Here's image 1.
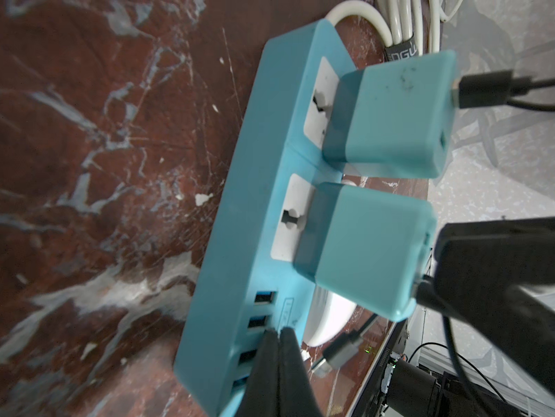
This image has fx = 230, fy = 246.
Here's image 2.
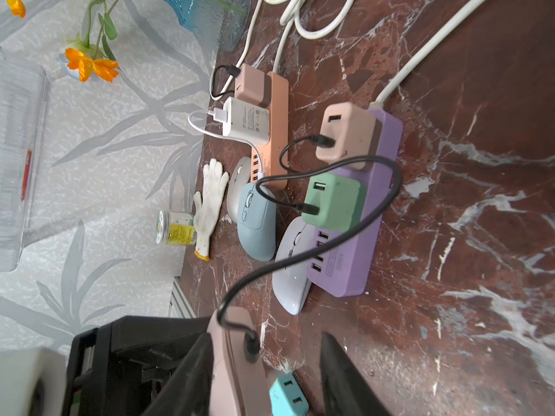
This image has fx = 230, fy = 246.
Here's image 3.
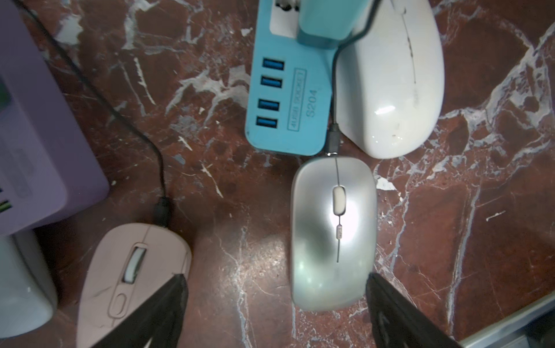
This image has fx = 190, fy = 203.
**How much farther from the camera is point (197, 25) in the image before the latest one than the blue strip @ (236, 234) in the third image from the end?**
36.7 cm

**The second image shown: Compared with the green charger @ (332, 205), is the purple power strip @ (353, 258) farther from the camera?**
yes

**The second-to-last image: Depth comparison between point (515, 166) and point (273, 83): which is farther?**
point (273, 83)

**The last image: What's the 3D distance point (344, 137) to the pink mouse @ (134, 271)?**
16.4 cm

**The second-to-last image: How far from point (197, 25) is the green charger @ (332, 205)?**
48.6 cm

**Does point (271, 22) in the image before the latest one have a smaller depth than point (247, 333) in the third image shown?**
no

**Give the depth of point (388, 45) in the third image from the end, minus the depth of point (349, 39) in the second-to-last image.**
-7.5 cm

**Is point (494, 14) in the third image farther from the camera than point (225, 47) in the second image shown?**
no

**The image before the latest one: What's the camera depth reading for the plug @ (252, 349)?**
11.3 cm

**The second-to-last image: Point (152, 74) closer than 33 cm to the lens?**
no

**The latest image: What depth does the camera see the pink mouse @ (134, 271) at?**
11.8 cm

